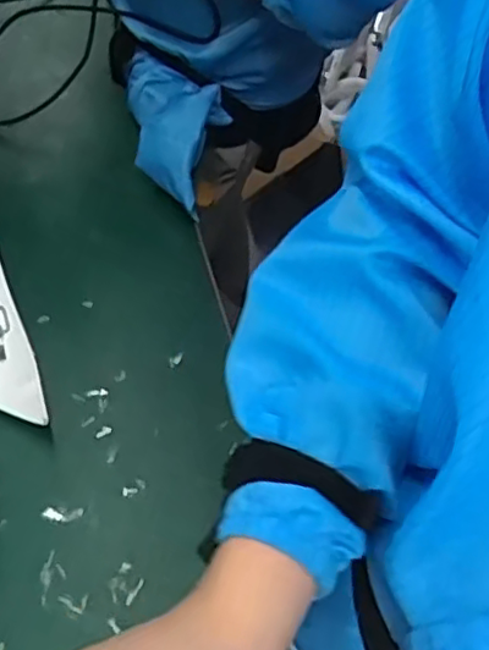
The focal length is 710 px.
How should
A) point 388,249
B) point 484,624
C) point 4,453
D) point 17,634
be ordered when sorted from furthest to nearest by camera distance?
point 4,453
point 17,634
point 388,249
point 484,624

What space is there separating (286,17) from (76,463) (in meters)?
0.404

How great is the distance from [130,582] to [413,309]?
0.354 meters

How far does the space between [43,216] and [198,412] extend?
281mm

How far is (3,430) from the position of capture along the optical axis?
23.54 inches

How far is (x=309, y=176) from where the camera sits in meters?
1.617

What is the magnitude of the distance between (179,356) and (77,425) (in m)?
0.109

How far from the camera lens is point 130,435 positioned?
0.617 metres

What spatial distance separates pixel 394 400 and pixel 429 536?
55 mm

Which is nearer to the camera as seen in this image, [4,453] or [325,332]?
[325,332]

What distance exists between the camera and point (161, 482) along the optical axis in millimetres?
594

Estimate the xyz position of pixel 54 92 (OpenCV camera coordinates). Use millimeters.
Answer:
(-223, -273, 809)

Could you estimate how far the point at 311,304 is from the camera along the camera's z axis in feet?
1.054

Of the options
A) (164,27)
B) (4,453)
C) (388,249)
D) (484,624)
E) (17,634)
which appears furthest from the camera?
(164,27)

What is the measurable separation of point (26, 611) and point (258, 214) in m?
1.181

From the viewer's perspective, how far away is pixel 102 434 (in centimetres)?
61.3

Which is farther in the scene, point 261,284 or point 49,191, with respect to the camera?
point 49,191

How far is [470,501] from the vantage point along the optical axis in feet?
0.866

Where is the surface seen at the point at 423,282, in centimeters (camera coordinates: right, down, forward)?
(7.7, -1.9, 31.2)

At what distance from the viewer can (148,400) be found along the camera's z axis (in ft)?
2.067

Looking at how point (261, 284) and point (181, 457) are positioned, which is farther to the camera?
point (181, 457)

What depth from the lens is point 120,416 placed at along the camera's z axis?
2.040 feet

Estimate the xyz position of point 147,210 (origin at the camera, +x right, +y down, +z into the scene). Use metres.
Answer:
(-0.102, -0.121, 0.740)
